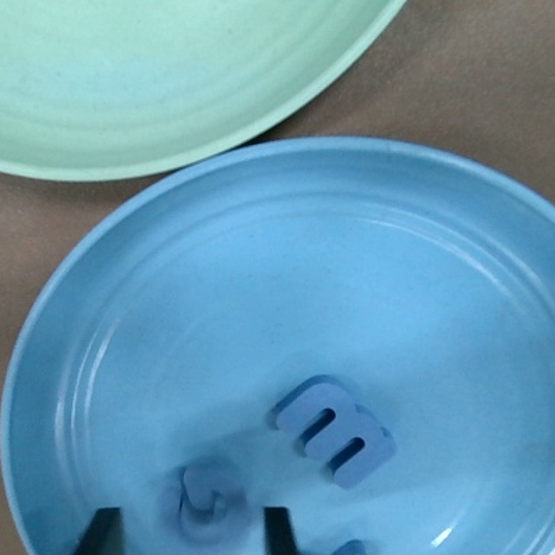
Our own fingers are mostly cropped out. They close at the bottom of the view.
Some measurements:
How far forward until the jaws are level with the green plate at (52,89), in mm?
10 millimeters
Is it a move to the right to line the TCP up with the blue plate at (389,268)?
Yes
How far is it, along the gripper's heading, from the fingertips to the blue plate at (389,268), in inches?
0.4 inches
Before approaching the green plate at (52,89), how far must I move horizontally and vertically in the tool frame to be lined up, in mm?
Left 41 millimeters, up 133 millimeters
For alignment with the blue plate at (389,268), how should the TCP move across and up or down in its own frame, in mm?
Right 61 millimeters, up 80 millimeters
